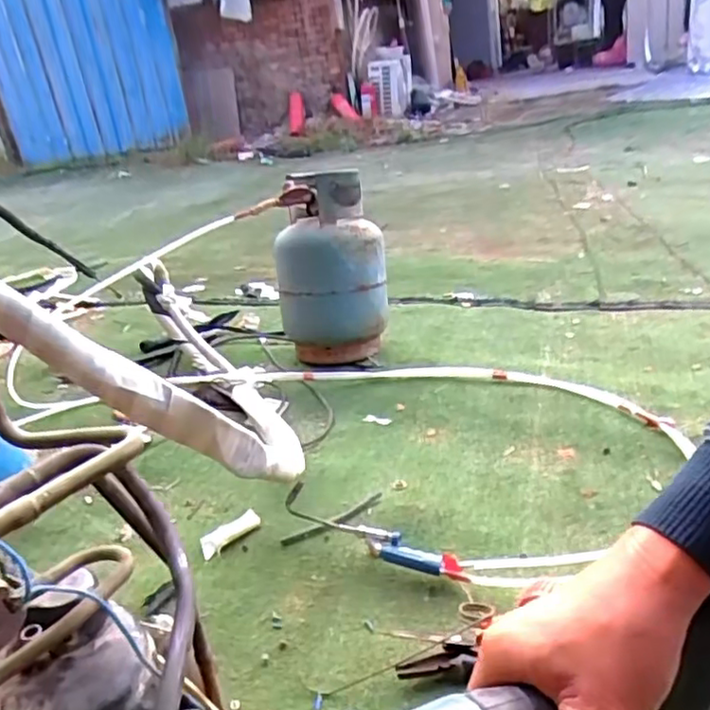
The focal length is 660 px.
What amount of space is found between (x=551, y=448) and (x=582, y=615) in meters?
0.822

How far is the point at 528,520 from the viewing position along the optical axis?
0.973 meters

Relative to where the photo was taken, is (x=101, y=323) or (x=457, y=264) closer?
(x=101, y=323)

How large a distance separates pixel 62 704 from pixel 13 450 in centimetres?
80.0

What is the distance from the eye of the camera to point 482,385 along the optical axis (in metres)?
1.318

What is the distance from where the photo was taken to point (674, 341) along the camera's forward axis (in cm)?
150.5

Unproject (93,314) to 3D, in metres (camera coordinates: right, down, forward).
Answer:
(-0.822, -0.126, 2.064)

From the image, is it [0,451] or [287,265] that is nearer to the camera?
[0,451]

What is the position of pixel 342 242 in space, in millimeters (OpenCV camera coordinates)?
(-27, -240, 1405)

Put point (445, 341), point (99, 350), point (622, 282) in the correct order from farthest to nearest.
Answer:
1. point (622, 282)
2. point (445, 341)
3. point (99, 350)

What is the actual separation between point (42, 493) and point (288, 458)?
32.68 inches

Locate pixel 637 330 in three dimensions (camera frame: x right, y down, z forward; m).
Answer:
(0.686, -0.059, 1.596)

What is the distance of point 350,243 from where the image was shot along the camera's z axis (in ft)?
4.618

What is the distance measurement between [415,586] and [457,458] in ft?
1.048

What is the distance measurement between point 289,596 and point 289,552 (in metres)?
0.083

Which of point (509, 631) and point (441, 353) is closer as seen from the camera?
point (509, 631)

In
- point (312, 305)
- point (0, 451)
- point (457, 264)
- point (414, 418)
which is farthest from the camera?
point (457, 264)

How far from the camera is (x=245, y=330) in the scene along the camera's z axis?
1.783m

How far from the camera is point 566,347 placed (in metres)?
1.546

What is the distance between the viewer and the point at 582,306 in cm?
179.6

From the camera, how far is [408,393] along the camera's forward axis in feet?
4.367

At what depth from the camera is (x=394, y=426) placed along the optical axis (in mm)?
1250

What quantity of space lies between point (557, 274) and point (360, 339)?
896 millimetres
